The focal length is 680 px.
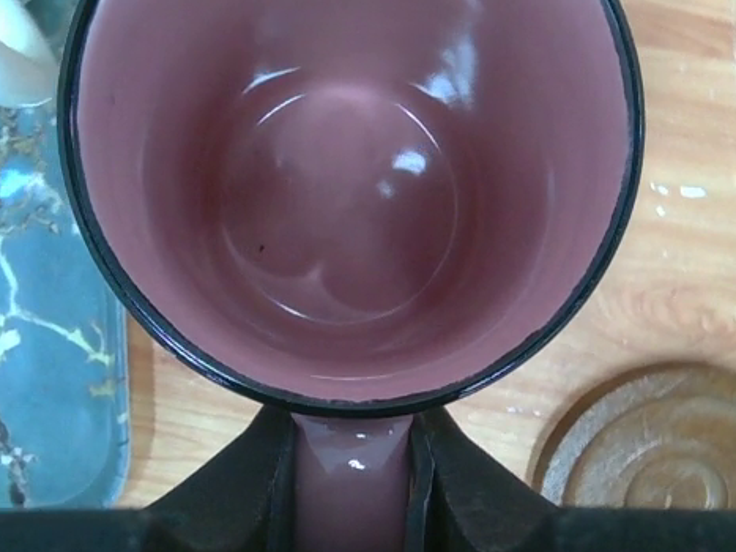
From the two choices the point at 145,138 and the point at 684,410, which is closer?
the point at 145,138

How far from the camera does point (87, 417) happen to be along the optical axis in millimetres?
253

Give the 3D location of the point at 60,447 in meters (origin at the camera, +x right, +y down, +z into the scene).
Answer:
(-0.117, 0.065, 0.254)

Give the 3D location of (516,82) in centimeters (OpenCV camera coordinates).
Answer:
(2.6, -3.4, 12.0)

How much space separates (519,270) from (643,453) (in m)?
0.171

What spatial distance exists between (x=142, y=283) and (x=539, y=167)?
70 millimetres

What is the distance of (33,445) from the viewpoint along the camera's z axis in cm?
25.4

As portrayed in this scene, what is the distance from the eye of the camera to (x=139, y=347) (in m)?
0.255

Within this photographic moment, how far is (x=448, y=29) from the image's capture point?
0.123 m

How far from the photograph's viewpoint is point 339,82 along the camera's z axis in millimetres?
139

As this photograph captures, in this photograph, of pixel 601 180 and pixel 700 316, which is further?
pixel 700 316

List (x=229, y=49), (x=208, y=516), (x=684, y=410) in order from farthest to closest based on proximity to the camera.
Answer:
(x=684, y=410) → (x=229, y=49) → (x=208, y=516)

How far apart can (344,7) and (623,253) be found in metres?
0.168

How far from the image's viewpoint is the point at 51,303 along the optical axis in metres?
0.248

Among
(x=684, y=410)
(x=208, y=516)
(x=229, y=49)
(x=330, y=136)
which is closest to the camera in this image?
(x=208, y=516)

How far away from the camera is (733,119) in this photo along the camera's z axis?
0.248 metres

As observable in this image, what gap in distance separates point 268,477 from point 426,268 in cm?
7.0

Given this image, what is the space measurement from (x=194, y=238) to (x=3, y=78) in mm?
97

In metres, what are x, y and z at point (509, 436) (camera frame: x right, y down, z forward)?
(0.055, 0.062, 0.262)

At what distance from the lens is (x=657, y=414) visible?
25.3 cm

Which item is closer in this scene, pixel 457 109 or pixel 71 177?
pixel 71 177

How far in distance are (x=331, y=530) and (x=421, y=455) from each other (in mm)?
22

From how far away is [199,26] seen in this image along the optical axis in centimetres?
11.4
